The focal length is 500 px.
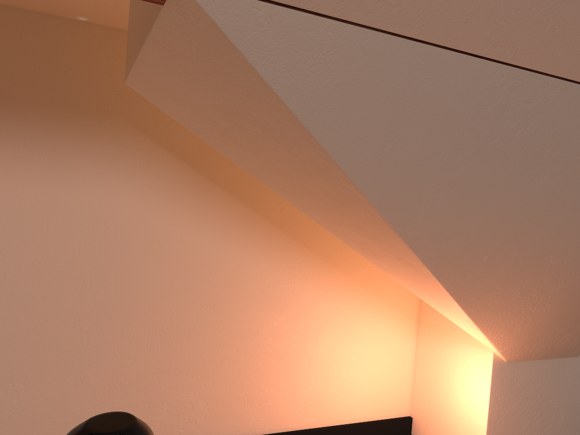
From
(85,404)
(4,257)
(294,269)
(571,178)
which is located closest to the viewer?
(571,178)

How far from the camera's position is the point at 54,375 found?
208cm

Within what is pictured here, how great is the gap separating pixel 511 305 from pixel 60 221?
1.85m

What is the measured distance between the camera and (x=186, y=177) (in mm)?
2242

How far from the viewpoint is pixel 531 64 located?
122cm

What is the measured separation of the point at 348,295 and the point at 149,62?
166cm

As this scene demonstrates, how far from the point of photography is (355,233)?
1.74 metres

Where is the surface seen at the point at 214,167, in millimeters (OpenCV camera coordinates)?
(-343, -318, 2293)

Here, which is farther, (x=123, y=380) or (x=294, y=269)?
(x=294, y=269)

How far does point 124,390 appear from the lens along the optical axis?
220cm

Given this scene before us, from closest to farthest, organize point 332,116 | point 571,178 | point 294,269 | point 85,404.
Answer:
point 332,116 < point 571,178 < point 85,404 < point 294,269

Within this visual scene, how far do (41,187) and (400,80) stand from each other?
1519 mm

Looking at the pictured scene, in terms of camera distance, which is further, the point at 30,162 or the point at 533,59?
the point at 30,162

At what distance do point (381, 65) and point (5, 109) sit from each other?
1.55 m

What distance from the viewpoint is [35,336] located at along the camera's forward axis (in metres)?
2.03

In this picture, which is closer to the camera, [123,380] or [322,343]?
[123,380]

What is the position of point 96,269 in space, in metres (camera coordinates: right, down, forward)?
(-0.81, 0.13, 2.11)

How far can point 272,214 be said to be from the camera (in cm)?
242

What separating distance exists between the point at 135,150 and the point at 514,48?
1537mm

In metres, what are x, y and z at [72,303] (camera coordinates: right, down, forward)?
(-0.90, 0.27, 2.08)

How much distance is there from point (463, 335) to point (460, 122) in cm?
153

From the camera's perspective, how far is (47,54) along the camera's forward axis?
200 cm

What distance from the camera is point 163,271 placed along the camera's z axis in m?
2.22
